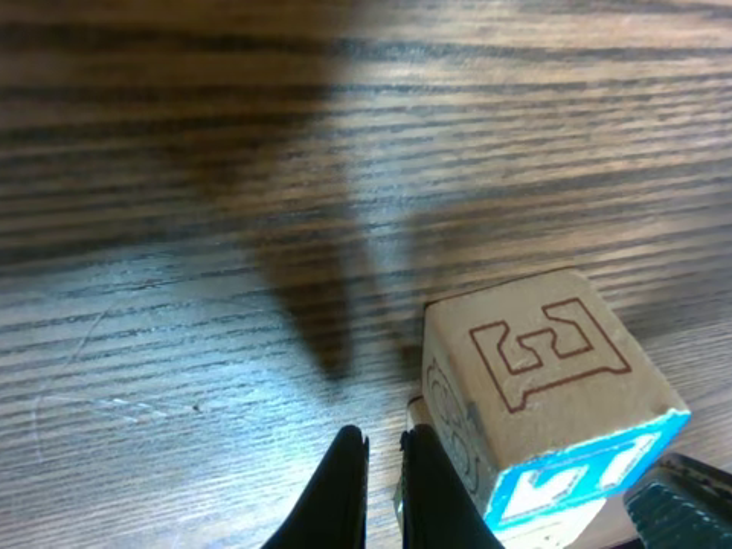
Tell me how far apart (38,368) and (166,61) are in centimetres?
5.1

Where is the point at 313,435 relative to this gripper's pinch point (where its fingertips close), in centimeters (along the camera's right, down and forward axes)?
(-1.3, 0.1, 1.3)

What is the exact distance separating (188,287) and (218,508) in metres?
0.077

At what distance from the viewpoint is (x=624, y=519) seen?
0.250m

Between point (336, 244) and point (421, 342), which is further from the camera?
point (421, 342)

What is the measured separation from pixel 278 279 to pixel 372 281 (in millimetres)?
15

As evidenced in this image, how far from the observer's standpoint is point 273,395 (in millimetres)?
93

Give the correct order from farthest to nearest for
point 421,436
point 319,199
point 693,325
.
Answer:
point 693,325
point 421,436
point 319,199

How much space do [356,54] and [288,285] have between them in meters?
0.035

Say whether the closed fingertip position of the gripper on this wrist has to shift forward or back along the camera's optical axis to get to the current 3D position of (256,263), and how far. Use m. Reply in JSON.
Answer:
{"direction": "back", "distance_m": 0.026}

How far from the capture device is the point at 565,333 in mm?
79

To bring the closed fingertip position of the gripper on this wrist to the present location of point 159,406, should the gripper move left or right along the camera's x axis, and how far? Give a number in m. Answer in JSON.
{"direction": "left", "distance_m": 0.038}

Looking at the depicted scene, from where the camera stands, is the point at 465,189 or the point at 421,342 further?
the point at 421,342

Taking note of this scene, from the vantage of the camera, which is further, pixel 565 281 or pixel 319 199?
pixel 565 281

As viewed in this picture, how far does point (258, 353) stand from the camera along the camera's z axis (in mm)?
83

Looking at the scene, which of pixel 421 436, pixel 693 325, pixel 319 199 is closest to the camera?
pixel 319 199

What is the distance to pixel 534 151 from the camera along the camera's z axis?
68 mm

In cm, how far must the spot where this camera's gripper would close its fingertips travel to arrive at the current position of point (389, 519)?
7.8

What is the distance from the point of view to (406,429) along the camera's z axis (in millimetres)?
116

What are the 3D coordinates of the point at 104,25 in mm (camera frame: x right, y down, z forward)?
(-24, -23, 45)

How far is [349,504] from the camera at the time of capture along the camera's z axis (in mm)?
67

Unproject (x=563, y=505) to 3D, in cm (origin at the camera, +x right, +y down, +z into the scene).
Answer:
(3.4, 4.0, 8.4)

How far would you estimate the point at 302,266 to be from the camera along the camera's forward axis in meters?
0.072

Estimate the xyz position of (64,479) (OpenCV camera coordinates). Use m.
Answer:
(-0.058, 0.039, 0.095)

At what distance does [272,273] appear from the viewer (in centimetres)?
7.1

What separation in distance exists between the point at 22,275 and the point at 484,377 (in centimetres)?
6.4

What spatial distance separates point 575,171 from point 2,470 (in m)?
0.109
